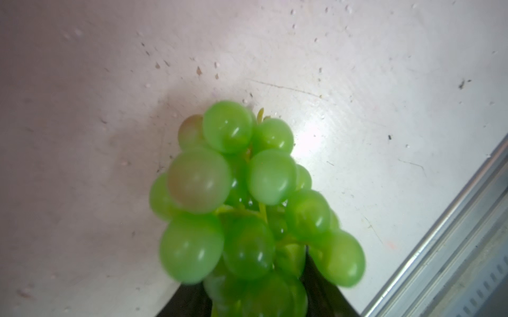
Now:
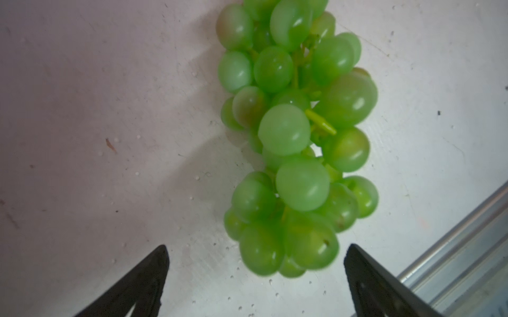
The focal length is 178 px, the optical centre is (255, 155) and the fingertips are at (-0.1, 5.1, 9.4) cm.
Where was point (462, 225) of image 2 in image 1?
[431, 232]
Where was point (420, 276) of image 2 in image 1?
[396, 291]
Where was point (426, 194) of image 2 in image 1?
[389, 218]
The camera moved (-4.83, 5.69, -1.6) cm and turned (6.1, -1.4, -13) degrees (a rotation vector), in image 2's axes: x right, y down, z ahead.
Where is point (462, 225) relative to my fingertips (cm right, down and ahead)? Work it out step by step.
Match in image 1: (431, 232)
Lens distortion: small
Without the rotation = (431, 232) rotated by (-6.1, 1.4, 13) degrees = (426, 301)
Disparity in y = 301 − 225 = 76 px
Pixels from centre = 301 − 155 = 146 px
Depth = (focal length × move down − pixels from centre × move ahead) / disparity = (178 × 5.69 − 146 × (-1.6)) / 76 = (1012.82 − (-233.6)) / 76 = 1246.42 / 76 = 16.4 cm
Right of the camera ≈ 19.2 cm
Down from the camera ≈ 6.0 cm
From the fingertips = (right, down, depth) − fingertips = (19.2, 6.0, 16.4) − (-0.1, 5.1, 9.4) = (19.3, 0.9, 7.0) cm
Would closing now pinch that exact spot? no
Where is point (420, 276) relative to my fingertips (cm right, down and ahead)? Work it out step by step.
Match in image 1: (396, 291)
Lens distortion: small
Without the rotation = (396, 291) rotated by (-6.1, 1.4, 13) degrees = (378, 361)
Disparity in y = 361 − 276 = 85 px
Pixels from centre = 361 − 155 = 206 px
Depth = (focal length × move down − pixels from centre × move ahead) / disparity = (178 × 5.69 − 206 × (-1.6)) / 85 = (1012.82 − (-329.6)) / 85 = 1342.42 / 85 = 15.8 cm
Right of the camera ≈ 14.7 cm
Down from the camera ≈ 10.1 cm
From the fingertips = (right, down, depth) − fingertips = (14.7, 10.1, 15.8) − (-0.1, 5.1, 9.4) = (14.8, 5.0, 6.4) cm
Would closing now pinch that exact spot? no
